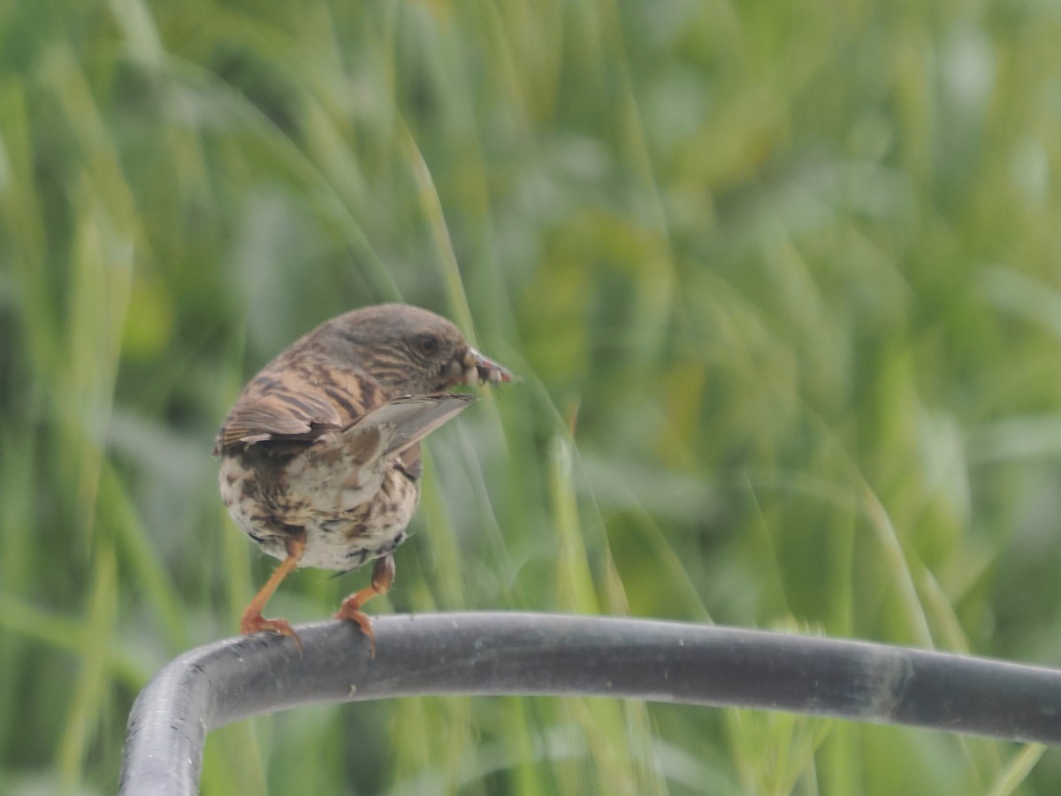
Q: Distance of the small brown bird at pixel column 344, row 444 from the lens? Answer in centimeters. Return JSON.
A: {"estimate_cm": 53.9}
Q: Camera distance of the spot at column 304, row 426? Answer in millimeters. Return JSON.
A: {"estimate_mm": 524}
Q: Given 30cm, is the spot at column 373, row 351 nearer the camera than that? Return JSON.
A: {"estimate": false}
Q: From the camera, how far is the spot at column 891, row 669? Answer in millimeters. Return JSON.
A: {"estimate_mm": 528}
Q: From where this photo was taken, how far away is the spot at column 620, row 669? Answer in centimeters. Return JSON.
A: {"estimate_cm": 53.2}
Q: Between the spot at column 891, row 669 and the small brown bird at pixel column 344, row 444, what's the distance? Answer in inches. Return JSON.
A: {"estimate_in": 5.9}
